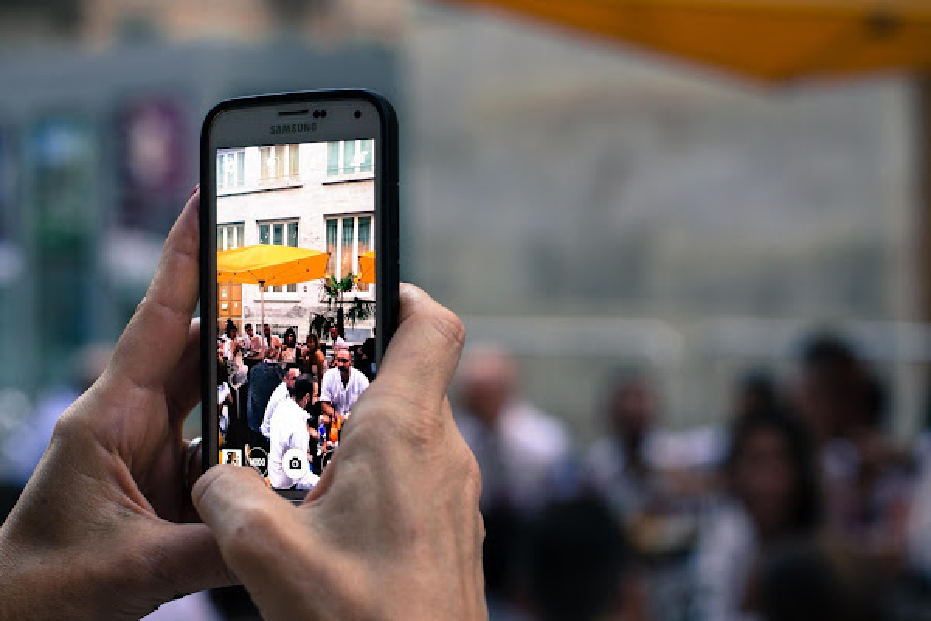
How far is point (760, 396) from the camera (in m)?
4.641
